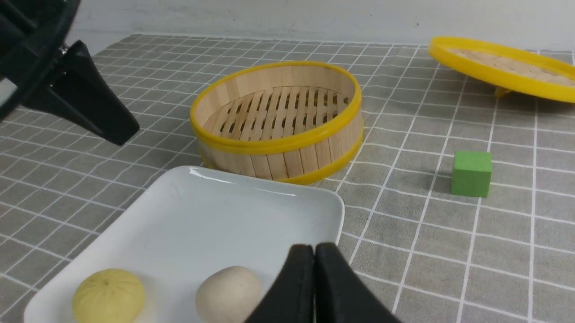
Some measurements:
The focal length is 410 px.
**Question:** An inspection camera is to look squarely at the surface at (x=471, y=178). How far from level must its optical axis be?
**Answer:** 0 deg.

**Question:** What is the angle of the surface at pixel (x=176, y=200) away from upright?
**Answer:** 67 deg.

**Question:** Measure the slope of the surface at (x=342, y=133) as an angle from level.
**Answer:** 89 deg.

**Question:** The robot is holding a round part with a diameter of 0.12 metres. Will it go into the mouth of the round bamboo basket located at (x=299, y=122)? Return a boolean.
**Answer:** True

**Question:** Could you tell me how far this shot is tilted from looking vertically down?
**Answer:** 55 deg.

